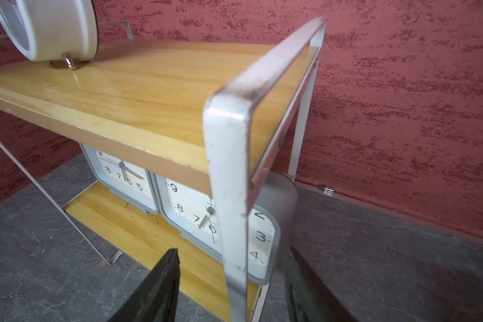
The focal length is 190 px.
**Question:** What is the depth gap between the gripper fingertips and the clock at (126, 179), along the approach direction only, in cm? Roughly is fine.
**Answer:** 16

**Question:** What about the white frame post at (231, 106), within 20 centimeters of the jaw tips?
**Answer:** yes

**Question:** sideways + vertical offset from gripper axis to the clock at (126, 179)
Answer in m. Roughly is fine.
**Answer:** left 0.15, down 0.06

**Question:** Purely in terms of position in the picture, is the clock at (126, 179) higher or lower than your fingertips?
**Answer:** higher

